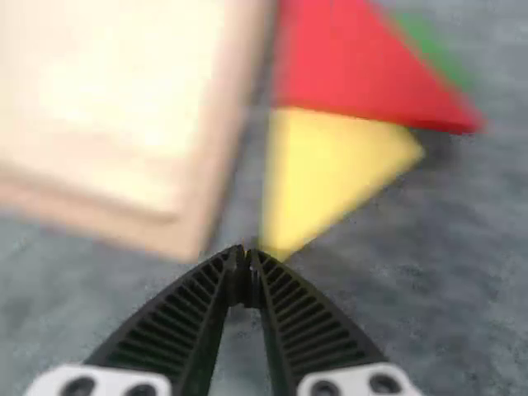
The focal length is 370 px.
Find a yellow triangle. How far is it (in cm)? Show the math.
Location: (322, 174)
Endpoints: (277, 110), (351, 210)
Apparent span = sqrt((351 - 277)^2 + (210 - 110)^2) = 124 px
Actual span ≈ 5.2 cm
Depth = focal length * actual span / apparent span = 370 * 5.2 / 124 = 15.5 cm
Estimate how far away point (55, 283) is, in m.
0.142
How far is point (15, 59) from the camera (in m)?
0.161
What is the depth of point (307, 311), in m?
0.097
